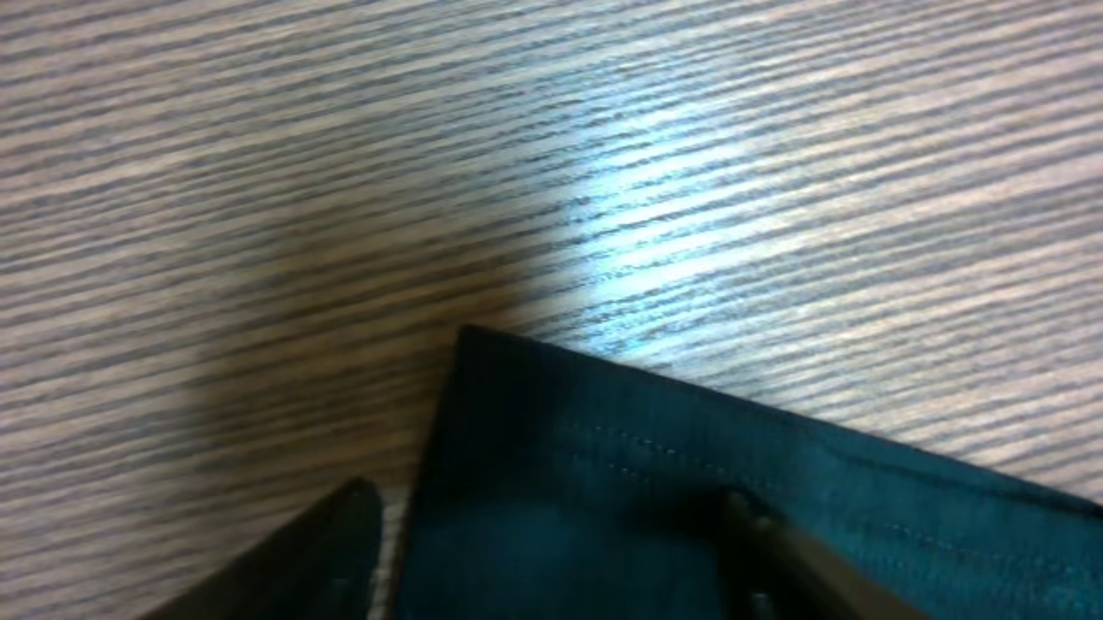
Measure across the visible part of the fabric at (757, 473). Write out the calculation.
Physical span ~ 11.9 cm
Endpoints: (423, 473), (993, 473)
Span in the image = 993 - 423 = 570 px
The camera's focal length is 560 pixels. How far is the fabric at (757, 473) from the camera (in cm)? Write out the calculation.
Depth = focal length * physical span / span in the image = 560 * 11.9 / 570 = 11.7 cm
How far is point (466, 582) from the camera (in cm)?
11.3
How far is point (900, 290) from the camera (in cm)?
11.5
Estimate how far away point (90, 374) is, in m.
0.10
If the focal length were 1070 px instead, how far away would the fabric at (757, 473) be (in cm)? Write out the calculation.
Depth = focal length * physical span / span in the image = 1070 * 11.9 / 570 = 22.3 cm
